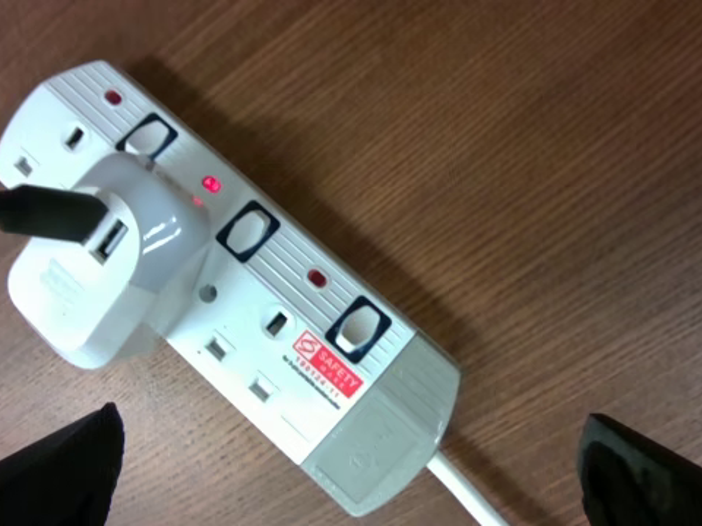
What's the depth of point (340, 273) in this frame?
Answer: Roughly 172 mm
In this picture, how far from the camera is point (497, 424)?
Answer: Roughly 182 mm
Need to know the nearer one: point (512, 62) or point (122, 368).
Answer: Point (512, 62)
